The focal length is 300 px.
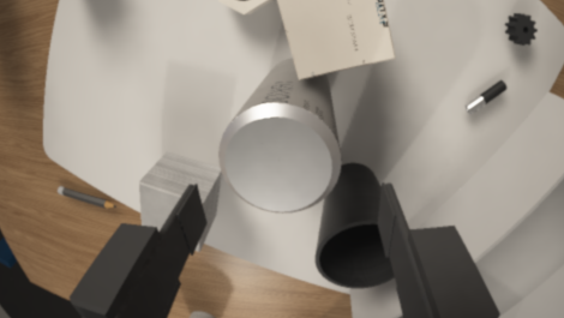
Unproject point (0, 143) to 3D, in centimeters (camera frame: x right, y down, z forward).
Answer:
(-43.3, -1.3, 32.2)

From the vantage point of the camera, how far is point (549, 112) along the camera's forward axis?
0.20 meters

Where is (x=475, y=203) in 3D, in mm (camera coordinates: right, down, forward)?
(179, 45, 240)

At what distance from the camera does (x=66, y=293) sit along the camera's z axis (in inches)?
18.75

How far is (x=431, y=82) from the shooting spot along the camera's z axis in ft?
0.74

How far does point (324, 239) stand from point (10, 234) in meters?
0.64

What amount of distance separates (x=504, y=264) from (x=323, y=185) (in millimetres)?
364

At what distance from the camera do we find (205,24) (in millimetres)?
226

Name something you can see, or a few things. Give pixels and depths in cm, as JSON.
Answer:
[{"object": "battery", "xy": [486, 97], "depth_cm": 21.5}, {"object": "cube", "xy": [172, 185], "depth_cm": 24.2}, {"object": "can", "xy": [283, 143], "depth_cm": 11.9}, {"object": "box", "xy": [331, 3], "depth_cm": 12.3}, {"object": "cup", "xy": [358, 244], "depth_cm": 24.4}, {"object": "gear", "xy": [521, 29], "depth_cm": 17.9}]

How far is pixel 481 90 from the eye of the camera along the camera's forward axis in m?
0.22

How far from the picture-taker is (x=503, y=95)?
0.22 meters

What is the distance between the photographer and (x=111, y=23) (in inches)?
9.11

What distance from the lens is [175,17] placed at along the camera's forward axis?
0.23m
